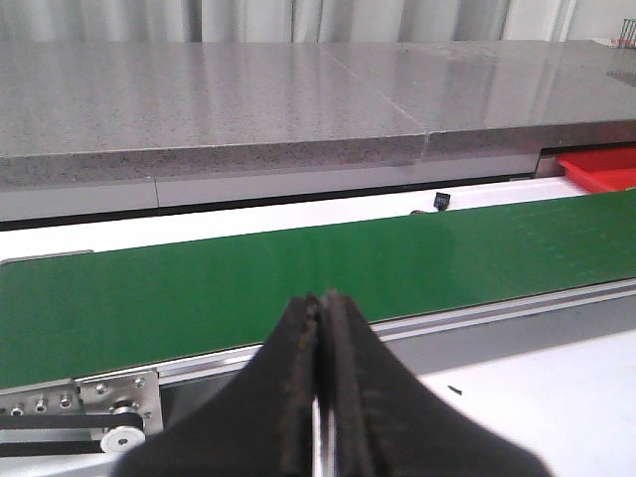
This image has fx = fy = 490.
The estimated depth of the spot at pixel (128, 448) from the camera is 32 cm.
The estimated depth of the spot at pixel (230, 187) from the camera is 66 cm.
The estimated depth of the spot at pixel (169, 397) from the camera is 38 cm.
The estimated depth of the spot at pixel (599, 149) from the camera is 82 cm.
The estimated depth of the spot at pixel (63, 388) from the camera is 32 cm.
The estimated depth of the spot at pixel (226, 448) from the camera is 6 cm.
